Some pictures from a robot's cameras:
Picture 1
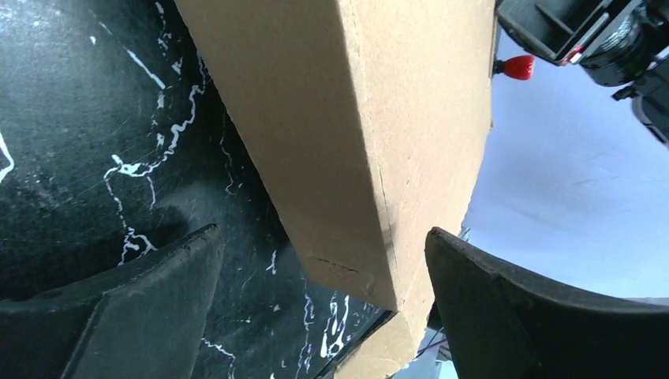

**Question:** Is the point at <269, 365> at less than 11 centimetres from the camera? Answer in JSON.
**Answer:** {"result": false}

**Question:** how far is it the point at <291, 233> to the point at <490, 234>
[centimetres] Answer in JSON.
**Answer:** {"result_cm": 69.7}

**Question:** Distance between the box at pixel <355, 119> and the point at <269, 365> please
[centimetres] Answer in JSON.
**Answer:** {"result_cm": 19.5}

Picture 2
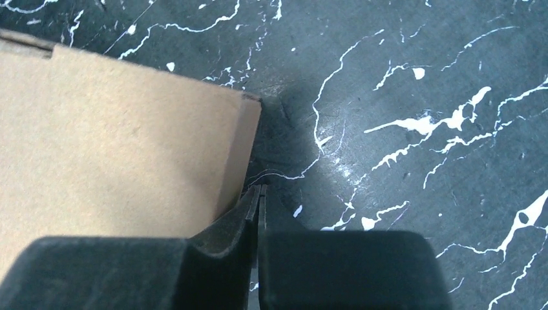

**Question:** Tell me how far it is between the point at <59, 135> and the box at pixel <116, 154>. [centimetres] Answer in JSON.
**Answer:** {"result_cm": 1.9}

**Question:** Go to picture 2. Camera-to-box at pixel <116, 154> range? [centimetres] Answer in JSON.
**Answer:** {"result_cm": 9.5}

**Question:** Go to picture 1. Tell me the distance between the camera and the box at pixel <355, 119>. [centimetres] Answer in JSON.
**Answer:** {"result_cm": 10.2}

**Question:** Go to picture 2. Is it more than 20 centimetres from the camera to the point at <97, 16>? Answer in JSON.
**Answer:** {"result": false}

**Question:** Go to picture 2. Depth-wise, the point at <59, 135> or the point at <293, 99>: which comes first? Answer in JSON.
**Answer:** {"result": "point at <59, 135>"}

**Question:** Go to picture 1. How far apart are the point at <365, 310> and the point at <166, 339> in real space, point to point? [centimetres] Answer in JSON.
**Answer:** {"result_cm": 28.4}

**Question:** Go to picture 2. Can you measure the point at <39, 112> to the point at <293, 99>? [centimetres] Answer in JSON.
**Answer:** {"result_cm": 10.3}

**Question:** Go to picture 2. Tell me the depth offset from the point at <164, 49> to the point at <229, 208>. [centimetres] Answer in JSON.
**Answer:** {"result_cm": -2.5}

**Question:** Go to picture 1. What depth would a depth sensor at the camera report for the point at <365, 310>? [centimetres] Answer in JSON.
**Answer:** {"result_cm": 35.6}

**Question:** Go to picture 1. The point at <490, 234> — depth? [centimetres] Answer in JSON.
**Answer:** {"result_cm": 74.8}

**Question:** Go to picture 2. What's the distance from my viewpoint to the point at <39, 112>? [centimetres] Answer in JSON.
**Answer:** {"result_cm": 9.0}

